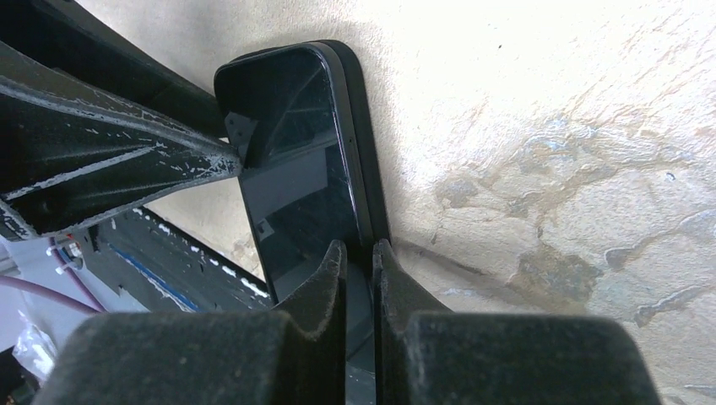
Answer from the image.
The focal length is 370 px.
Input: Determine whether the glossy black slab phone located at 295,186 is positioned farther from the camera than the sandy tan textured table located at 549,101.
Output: yes
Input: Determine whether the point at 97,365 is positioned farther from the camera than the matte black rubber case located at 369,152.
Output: no
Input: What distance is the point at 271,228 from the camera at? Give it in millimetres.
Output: It's roughly 178 millimetres from the lens.
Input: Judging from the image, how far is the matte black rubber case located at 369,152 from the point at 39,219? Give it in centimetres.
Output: ~12.6 centimetres
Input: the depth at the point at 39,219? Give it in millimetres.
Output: 135 millimetres.
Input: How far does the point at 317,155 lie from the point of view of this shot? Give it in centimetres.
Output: It's roughly 14.3 centimetres from the lens.
